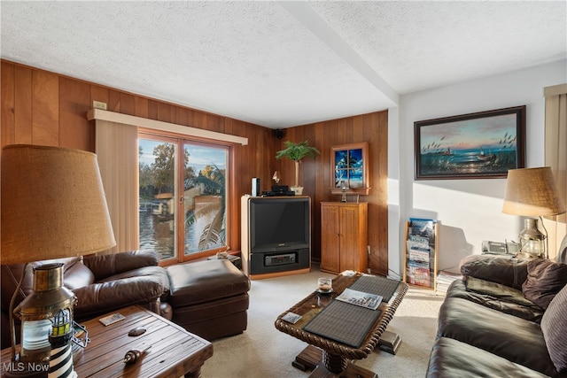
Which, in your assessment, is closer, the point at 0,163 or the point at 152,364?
the point at 0,163

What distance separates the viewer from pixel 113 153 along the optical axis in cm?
261

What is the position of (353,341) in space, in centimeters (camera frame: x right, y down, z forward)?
(35, 78, 129)

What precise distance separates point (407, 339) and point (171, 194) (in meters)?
3.00

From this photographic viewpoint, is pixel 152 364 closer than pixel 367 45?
Yes

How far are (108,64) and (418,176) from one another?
3.52 meters

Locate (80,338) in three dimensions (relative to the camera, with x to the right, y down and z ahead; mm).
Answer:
(-928, 684, 1156)

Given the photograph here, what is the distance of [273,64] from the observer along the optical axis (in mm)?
2207

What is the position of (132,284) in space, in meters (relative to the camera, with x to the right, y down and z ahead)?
(-0.98, 0.62, 1.64)

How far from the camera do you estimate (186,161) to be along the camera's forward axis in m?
3.45

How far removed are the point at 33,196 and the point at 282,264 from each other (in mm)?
3130

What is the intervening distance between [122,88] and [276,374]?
304 cm

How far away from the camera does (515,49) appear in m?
2.23

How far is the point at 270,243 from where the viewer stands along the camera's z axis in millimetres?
3602

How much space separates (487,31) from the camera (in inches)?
77.4

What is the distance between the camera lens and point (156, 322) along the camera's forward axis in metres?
1.35

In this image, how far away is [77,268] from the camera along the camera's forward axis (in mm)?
2023

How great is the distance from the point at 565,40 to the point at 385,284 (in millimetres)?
2511

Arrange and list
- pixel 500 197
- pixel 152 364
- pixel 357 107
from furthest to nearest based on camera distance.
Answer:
pixel 357 107
pixel 500 197
pixel 152 364

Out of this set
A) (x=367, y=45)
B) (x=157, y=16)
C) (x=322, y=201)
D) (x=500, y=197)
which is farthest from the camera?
(x=322, y=201)

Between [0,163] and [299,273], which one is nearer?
[0,163]

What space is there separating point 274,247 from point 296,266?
17.5 inches

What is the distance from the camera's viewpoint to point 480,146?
9.30ft
